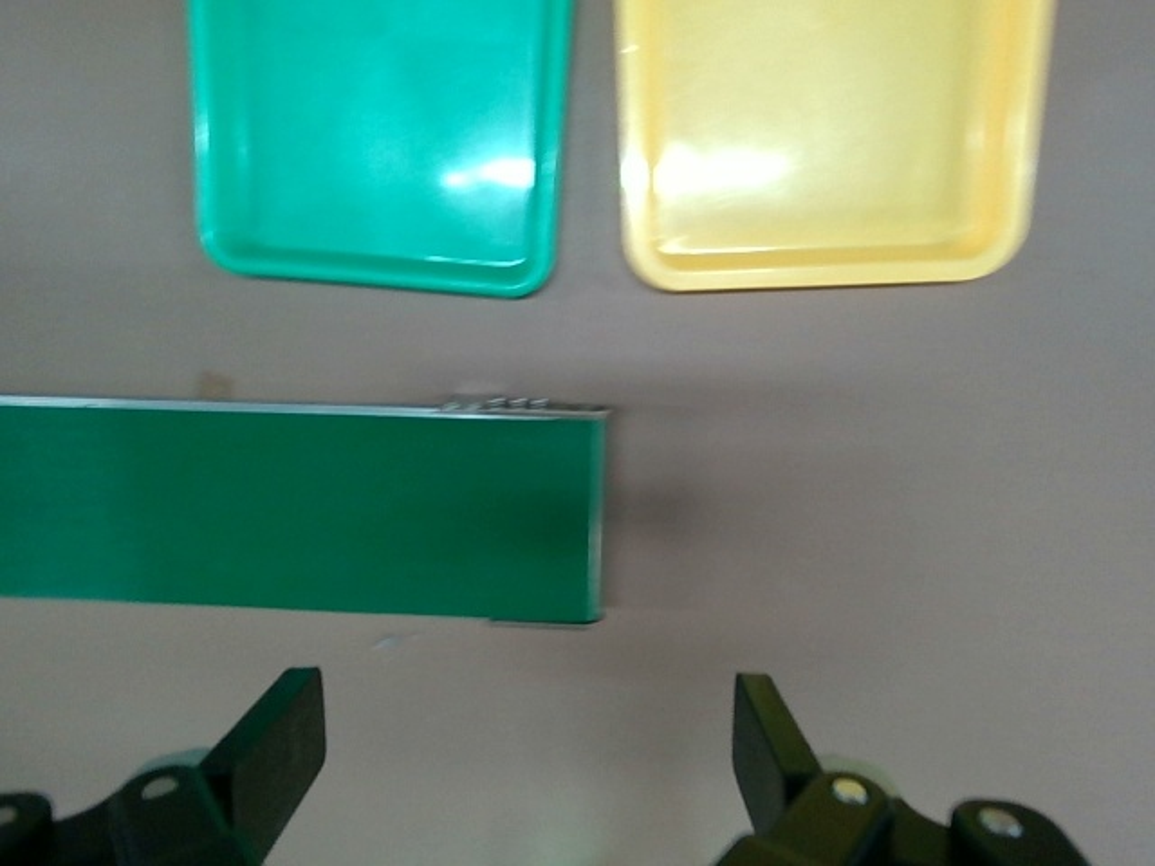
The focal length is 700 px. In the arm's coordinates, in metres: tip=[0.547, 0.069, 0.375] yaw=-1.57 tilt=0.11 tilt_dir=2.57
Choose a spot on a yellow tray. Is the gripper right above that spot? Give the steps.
Yellow tray: at (829, 136)
Where the gripper would land: (589, 427)
Gap right in the image ≈ 0.164 m
Gap up in the image ≈ 0.193 m
Image right, in the arm's axes = (cos(yaw), sin(yaw)) = (cos(-1.57), sin(-1.57)) = (0.001, -1.000)
Image up, in the arm's axes = (-sin(yaw), cos(yaw)) = (1.000, 0.001)
Move = gap right * image right + gap up * image up = 0.164 * (0.001, -1.000) + 0.193 * (1.000, 0.001) = (0.193, -0.164) m
Goal = tip + move = (0.547, 0.069) + (0.193, -0.164) = (0.740, -0.095) m
Distance to move = sqrt(0.193^2 + (-0.164)^2) = 0.253 m
Lined up (within 0.02 m)? 0.253 >= 0.02, so no
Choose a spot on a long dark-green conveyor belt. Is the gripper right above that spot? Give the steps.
Long dark-green conveyor belt: at (298, 506)
Where the gripper would land: (589, 427)
Gap right in the image ≈ -0.205 m
Gap up in the image ≈ -0.056 m
Image right, in the arm's axes = (cos(yaw), sin(yaw)) = (cos(-1.57), sin(-1.57)) = (0.001, -1.000)
Image up, in the arm's axes = (-sin(yaw), cos(yaw)) = (1.000, 0.001)
Move = gap right * image right + gap up * image up = -0.205 * (0.001, -1.000) + (-0.056) * (1.000, 0.001) = (-0.056, 0.205) m
Goal = tip + move = (0.547, 0.069) + (-0.056, 0.205) = (0.491, 0.274) m
Distance to move = sqrt((-0.056)^2 + 0.205^2) = 0.213 m
Lined up (within 0.02 m)? 0.213 >= 0.02, so no
